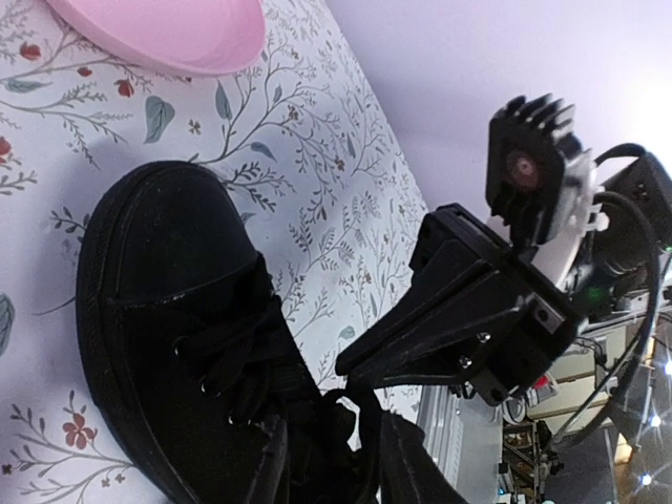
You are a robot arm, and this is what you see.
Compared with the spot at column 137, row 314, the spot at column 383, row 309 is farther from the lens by 0.243 m.
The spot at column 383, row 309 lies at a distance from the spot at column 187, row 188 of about 0.257 m.
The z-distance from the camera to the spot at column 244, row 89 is 0.243 m.
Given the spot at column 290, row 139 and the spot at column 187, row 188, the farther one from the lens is the spot at column 290, row 139.
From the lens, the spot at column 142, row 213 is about 0.109 m away.
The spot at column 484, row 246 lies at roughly 0.165 m from the camera.
